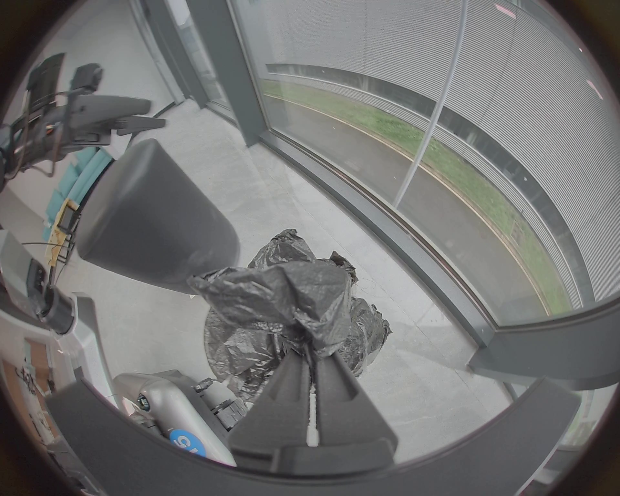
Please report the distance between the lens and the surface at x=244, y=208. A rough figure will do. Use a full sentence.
In camera coordinates, the surface at x=244, y=208 has a depth of 26 in.

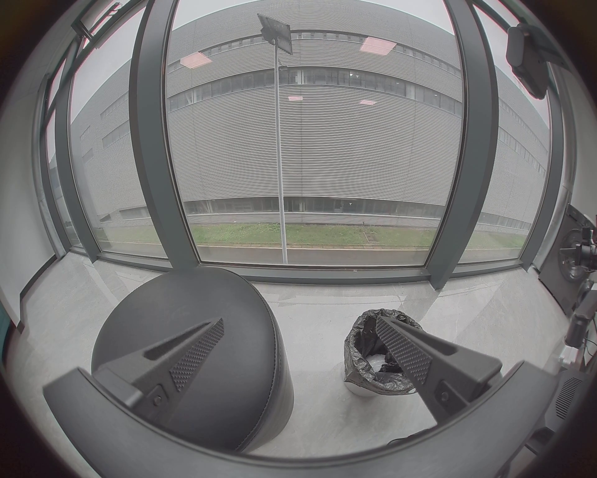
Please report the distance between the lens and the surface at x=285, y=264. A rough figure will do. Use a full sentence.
In camera coordinates, the surface at x=285, y=264 has a depth of 34 in.

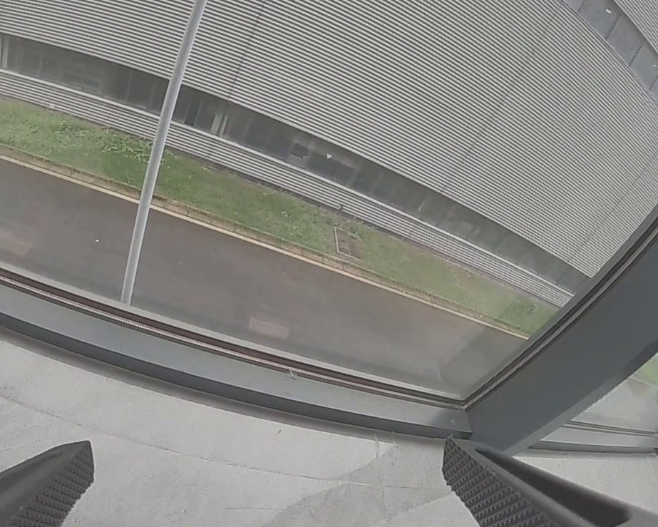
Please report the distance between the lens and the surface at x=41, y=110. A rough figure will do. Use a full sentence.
In camera coordinates, the surface at x=41, y=110 has a depth of 14 in.

